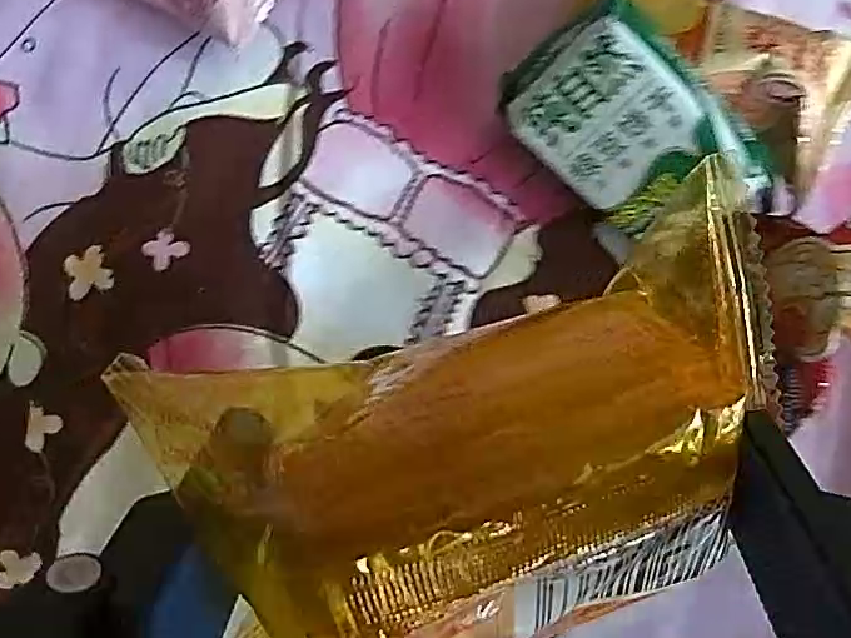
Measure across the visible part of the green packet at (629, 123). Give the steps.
Real size ~ 4.3 cm
Edges: (558, 175), (694, 77)
Size in the image = sqrt((694 - 558)**2 + (175 - 77)**2) = 168 px
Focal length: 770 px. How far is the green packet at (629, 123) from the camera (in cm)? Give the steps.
Depth = focal length * real size / size in the image = 770 * 4.3 / 168 = 19.7 cm
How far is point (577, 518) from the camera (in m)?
0.09
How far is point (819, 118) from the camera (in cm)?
20.9
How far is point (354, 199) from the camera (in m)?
0.20
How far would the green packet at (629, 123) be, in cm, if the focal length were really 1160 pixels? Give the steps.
Depth = focal length * real size / size in the image = 1160 * 4.3 / 168 = 29.7 cm
